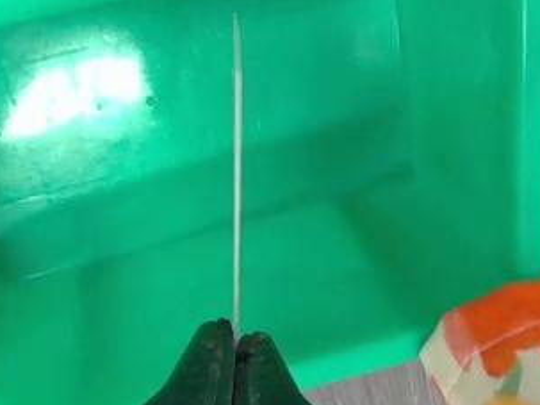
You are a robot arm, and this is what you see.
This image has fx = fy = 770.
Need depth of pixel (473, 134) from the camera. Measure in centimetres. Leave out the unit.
21.4
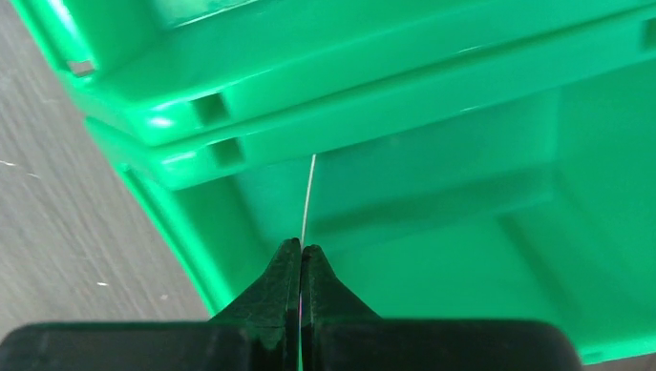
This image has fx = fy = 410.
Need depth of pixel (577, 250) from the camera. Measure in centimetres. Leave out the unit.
16.9
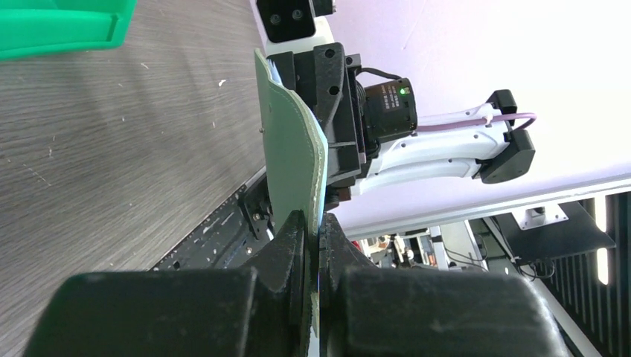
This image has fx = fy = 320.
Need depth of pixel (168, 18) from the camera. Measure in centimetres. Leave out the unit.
39.0
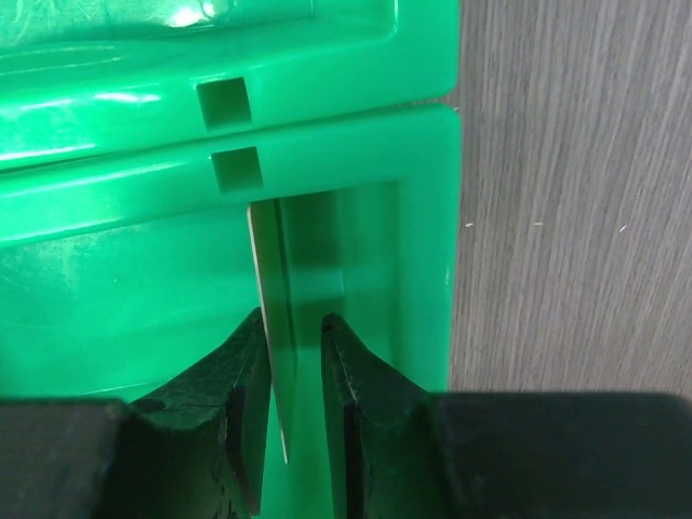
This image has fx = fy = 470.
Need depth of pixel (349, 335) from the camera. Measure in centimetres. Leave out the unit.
11.8
